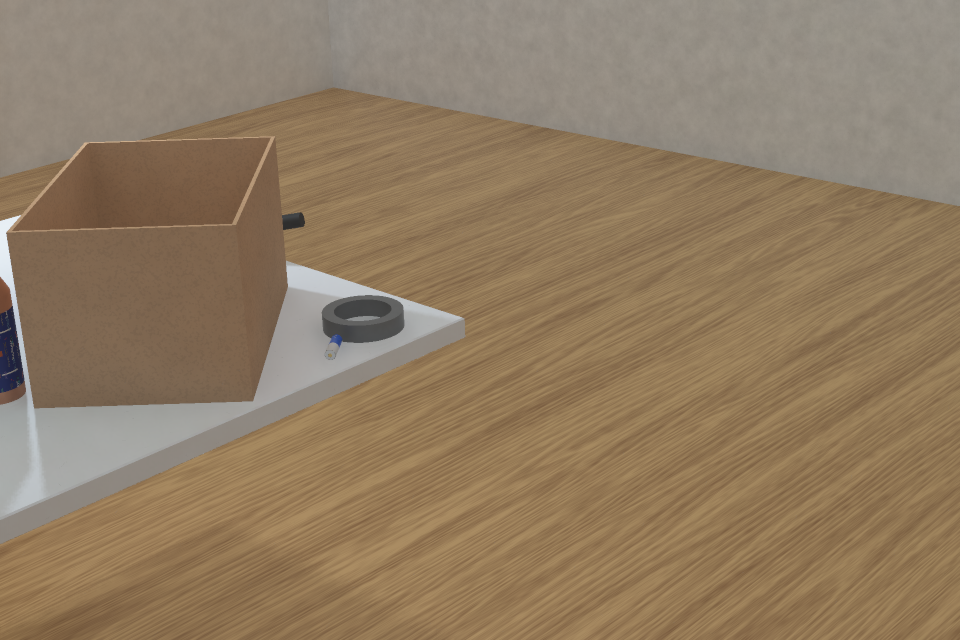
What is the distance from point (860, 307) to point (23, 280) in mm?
2859

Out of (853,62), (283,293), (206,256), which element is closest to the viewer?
(206,256)

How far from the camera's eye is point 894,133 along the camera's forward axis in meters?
4.962

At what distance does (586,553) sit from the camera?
295.7 centimetres

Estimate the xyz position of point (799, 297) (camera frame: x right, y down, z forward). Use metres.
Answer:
(0.894, -0.063, 4.186)

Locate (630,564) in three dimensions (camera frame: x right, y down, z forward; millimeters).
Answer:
(293, 476, 2915)

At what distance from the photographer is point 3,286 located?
175.8 cm

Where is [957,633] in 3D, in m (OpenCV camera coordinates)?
(0.851, 0.559, 2.667)

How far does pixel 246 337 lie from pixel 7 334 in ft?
0.943

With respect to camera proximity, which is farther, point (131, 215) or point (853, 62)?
point (853, 62)

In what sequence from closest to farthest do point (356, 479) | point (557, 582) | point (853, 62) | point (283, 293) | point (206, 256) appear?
point (206, 256) < point (283, 293) < point (557, 582) < point (356, 479) < point (853, 62)

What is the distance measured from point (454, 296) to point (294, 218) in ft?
6.881

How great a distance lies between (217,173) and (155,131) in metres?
4.119

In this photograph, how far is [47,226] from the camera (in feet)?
6.020

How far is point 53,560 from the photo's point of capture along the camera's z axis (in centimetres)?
299.5

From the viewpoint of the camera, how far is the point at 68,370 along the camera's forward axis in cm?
175.5

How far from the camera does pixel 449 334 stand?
198.2cm

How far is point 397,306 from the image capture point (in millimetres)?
1975

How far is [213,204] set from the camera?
207.2 centimetres

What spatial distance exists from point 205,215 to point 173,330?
37.6 centimetres

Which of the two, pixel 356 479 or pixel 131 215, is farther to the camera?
pixel 356 479

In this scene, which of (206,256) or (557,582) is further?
(557,582)

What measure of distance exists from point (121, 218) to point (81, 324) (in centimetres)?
37.6
